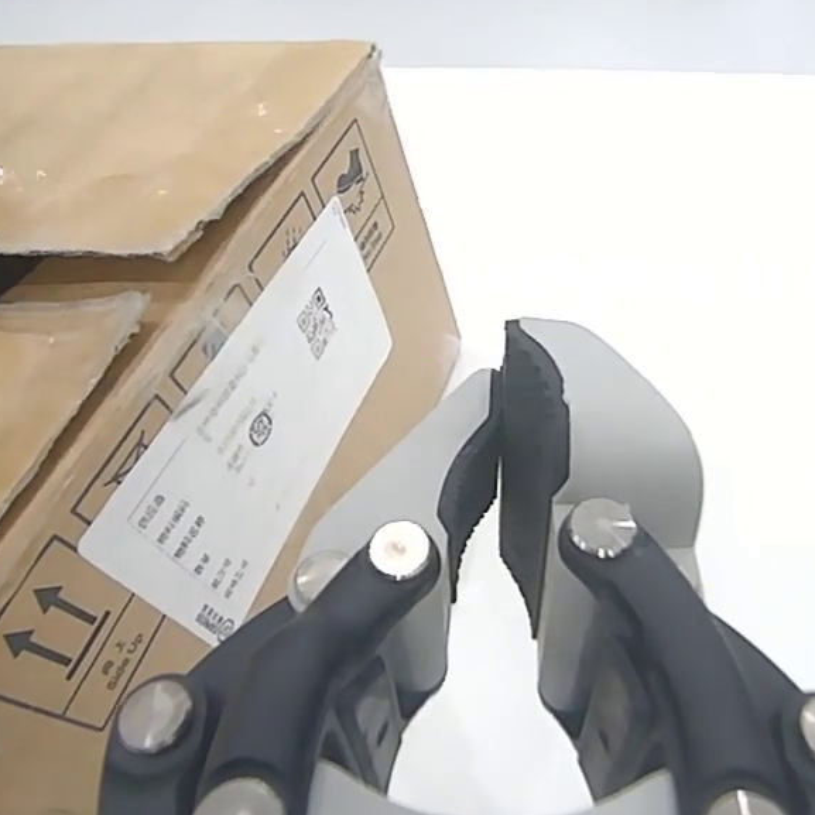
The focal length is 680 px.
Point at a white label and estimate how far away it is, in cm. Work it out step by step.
Position in the image: (252, 447)
Edges: (145, 601), (374, 292)
Apparent span = √((374 − 145)² + (601 − 292)²) = 385 px
True span ≈ 12.5 cm
Distance = focal length × true span ÷ apparent span = 680 × 12.5 ÷ 385 = 22.1 cm
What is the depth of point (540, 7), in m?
1.81
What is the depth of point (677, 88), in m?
0.47
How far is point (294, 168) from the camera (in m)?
0.20
